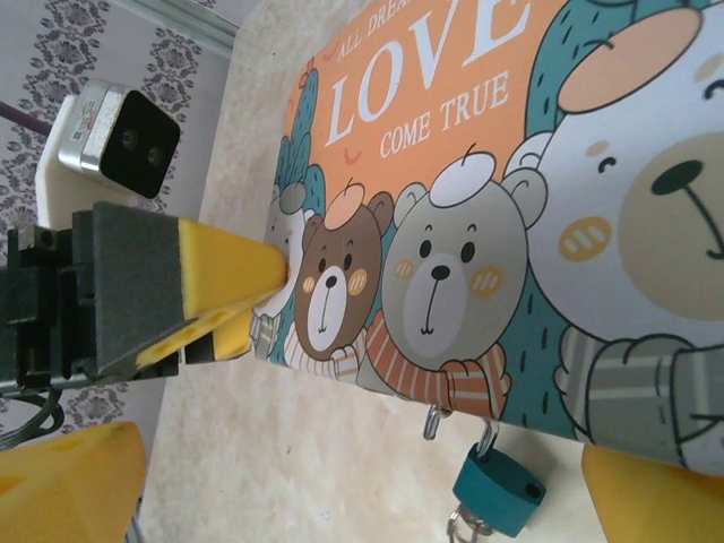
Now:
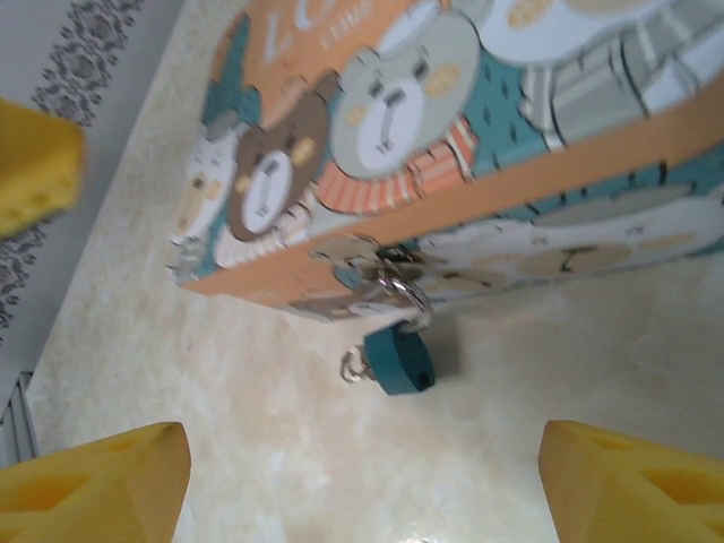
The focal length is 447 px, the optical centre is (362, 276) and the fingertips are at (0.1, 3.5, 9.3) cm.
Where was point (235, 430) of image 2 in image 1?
[356, 534]
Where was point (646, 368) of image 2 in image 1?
out of view
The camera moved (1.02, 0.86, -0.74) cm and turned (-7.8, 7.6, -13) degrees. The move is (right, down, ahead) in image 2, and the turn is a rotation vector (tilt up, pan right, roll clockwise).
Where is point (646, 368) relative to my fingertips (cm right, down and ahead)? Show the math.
In image 1: out of view, so can't triangulate
Estimated depth ≈ 11.7 cm
Right of the camera = (x − centre x) × depth ÷ focal length = (646 − 362) × 11.7 ÷ 447 = 7.4 cm
Down from the camera = (y − centre y) × depth ÷ focal length = (368 − 276) × 11.7 ÷ 447 = 2.4 cm
Offset = (right, down, depth) − fingertips = (7.4, 2.4, 11.7) − (0.1, 3.5, 9.3) = (7.3, -1.1, 2.4) cm
Is that point where the fingertips would close? no
